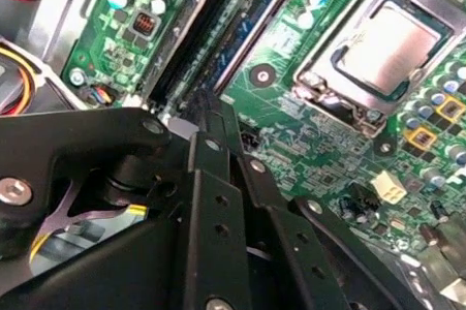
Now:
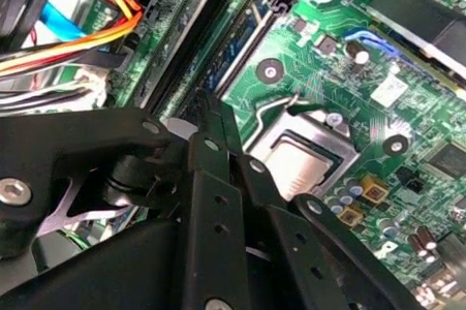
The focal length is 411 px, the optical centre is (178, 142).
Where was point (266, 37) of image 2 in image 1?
out of view
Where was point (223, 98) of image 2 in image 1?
out of view
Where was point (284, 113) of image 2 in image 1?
out of view
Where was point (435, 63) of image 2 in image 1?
out of view
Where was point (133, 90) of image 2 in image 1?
out of view
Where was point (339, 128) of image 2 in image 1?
out of view
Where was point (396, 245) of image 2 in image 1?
out of view
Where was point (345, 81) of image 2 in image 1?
out of view
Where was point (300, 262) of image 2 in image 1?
on the gripper
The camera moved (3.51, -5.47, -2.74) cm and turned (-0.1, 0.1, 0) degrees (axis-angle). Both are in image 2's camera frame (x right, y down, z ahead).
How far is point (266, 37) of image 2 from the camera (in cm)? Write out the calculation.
Same point in image 1: out of view, so can't triangulate
Depth ≈ 17.1 cm
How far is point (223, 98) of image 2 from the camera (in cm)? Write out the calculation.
Same point in image 1: out of view, so can't triangulate
Depth ≈ 18.7 cm
